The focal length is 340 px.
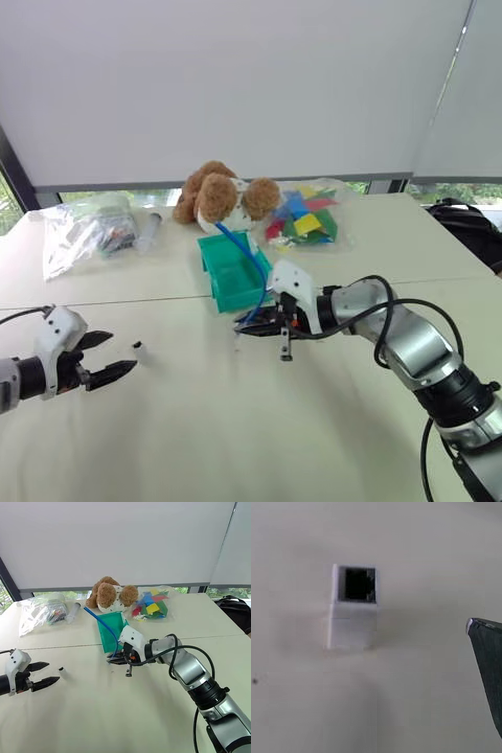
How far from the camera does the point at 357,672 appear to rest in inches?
5.20

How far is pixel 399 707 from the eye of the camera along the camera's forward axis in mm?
128

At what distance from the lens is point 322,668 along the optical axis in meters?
0.130

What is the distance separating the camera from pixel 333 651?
0.135m

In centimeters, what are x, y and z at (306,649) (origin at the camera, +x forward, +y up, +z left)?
(13.3, -0.9, 2.8)

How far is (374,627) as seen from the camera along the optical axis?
128mm

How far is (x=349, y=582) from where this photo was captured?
12.8 centimetres

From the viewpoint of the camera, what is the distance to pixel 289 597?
0.476ft

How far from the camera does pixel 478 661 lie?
103 millimetres

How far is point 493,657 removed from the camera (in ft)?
0.308

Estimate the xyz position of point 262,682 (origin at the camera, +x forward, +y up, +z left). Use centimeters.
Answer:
(12.0, -2.1, 4.2)

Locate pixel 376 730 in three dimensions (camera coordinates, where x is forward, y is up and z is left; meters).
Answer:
(0.121, -0.036, 0.000)
